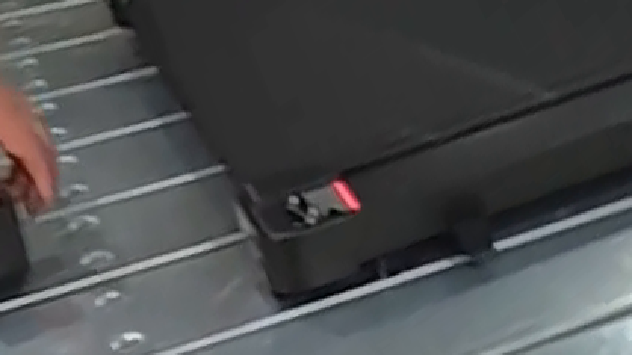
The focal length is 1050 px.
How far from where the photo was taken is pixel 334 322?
0.756 metres

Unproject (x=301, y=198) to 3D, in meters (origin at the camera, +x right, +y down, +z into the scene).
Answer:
(-0.010, 0.015, 0.760)

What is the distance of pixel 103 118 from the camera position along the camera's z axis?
1.038 meters

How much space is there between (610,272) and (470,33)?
0.556 metres

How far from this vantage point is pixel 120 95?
42.09 inches

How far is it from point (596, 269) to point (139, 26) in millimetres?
546

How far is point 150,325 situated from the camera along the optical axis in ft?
2.500

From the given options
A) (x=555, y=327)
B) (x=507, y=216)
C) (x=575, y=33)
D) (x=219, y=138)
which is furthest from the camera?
(x=575, y=33)

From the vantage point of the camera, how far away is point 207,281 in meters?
0.803

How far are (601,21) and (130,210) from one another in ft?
2.350

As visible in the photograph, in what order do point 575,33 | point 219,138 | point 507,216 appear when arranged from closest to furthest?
point 507,216 < point 219,138 < point 575,33

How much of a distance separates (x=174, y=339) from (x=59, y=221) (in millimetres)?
185

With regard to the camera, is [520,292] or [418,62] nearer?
[520,292]

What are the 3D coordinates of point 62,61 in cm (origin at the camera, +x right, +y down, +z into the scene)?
(-26.9, -12.4, 113.6)

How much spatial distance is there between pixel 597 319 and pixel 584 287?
1.34 inches

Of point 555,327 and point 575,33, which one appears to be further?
point 575,33

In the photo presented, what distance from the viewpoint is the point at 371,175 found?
792mm

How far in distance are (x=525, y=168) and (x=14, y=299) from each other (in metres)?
0.396

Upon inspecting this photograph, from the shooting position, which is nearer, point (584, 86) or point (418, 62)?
point (584, 86)

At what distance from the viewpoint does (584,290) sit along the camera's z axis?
754mm

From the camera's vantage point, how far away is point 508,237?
0.807 metres

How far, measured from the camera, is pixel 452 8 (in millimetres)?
1255

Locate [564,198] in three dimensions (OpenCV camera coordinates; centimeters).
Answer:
(19.7, 1.7, 82.7)
